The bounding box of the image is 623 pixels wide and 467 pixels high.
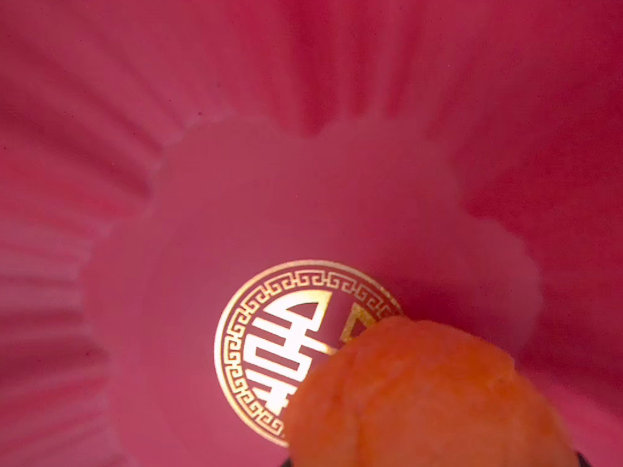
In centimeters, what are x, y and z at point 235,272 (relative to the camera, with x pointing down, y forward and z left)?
(1.0, 12.6, 2.0)

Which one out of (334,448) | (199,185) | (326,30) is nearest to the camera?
(334,448)

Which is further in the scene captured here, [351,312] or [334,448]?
[351,312]

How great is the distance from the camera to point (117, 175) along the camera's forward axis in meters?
0.123

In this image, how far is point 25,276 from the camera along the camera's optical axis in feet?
0.425

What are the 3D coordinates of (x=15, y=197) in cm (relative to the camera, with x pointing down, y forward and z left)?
(-0.8, 12.0, 6.8)

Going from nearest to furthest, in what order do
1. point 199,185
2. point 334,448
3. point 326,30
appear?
1. point 334,448
2. point 326,30
3. point 199,185

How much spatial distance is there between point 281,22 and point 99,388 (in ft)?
0.364

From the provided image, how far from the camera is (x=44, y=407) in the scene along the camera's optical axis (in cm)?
13.9

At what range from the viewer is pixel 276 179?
0.117 m

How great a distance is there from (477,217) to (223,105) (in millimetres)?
73

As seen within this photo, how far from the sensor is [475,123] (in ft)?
0.327

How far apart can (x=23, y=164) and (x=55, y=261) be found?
2.6cm

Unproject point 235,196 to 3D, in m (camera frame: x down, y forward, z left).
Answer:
(-0.009, 0.121, 0.019)

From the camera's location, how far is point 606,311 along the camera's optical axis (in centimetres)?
9.6

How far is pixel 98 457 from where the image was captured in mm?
143

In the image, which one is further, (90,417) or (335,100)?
(90,417)

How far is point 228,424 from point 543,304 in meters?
0.102

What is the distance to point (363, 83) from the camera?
0.347 ft

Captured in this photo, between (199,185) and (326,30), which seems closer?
(326,30)

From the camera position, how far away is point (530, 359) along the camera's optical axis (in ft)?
0.366
